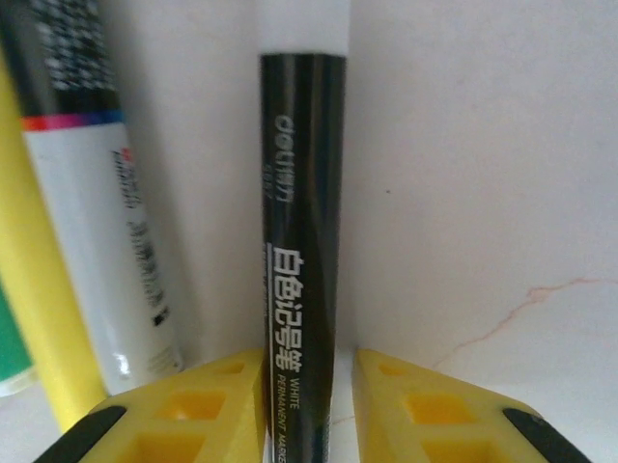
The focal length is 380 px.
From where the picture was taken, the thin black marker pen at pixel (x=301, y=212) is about 6.4 cm away.
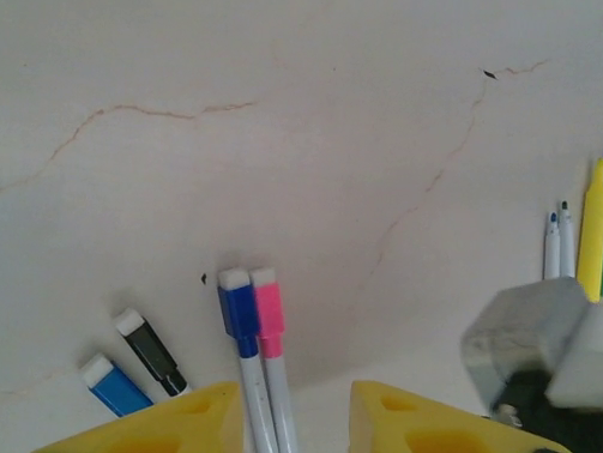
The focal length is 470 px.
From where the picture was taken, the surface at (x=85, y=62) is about 18.0 cm away.
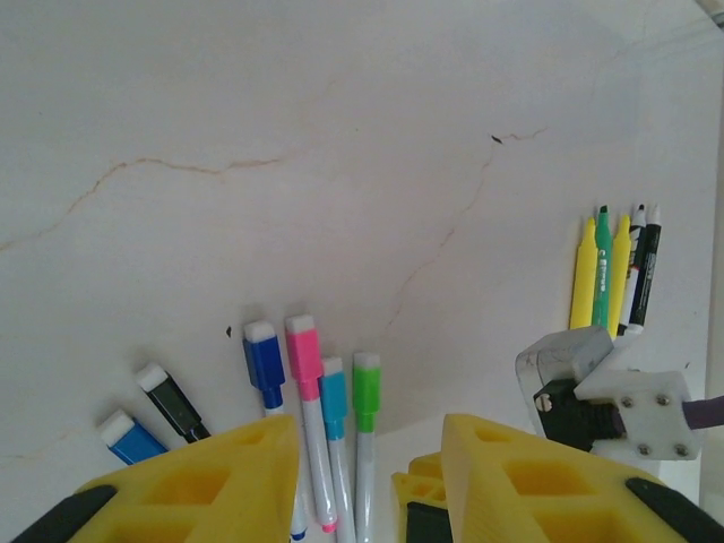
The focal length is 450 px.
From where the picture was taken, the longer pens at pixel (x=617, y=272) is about 39.7 cm away.
